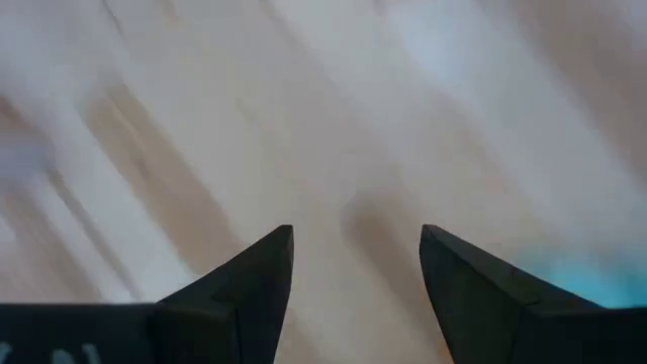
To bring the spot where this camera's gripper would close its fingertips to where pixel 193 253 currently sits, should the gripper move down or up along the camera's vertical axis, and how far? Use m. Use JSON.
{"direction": "down", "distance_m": 0.021}

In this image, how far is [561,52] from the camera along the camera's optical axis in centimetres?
15.3

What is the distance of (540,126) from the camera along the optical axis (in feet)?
0.516

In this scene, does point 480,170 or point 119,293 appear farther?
point 119,293

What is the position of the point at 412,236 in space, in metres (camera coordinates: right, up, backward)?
(0.044, -0.026, -0.171)

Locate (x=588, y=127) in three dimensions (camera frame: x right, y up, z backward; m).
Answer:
(0.123, 0.027, -0.154)

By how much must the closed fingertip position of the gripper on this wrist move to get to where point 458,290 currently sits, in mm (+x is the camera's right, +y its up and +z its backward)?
(22, -8, 28)

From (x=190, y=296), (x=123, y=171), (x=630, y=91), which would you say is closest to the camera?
(x=190, y=296)

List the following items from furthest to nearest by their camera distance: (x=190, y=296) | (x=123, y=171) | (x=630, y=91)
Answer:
(x=123, y=171)
(x=630, y=91)
(x=190, y=296)

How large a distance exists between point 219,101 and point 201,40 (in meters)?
0.036

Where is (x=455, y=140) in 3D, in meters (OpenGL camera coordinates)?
(0.064, 0.023, -0.164)

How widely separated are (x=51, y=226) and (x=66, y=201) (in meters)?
0.021

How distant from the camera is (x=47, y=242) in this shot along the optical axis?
0.211 metres

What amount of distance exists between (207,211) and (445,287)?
0.474 ft

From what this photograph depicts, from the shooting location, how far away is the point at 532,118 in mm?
158

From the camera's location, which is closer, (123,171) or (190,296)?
(190,296)

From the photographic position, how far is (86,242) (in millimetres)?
206

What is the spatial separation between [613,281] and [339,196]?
0.453 feet

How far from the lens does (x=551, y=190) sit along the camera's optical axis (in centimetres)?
15.8

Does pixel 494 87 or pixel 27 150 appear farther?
pixel 27 150

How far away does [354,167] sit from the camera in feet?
0.571

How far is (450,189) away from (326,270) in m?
0.078

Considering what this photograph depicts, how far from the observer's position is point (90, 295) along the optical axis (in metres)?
0.208

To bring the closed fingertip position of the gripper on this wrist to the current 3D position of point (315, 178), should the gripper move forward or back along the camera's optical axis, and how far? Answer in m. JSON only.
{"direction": "forward", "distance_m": 0.069}

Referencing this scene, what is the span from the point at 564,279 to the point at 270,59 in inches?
7.37

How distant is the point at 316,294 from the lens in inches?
7.18

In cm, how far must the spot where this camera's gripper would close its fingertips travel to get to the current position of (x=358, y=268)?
7.3
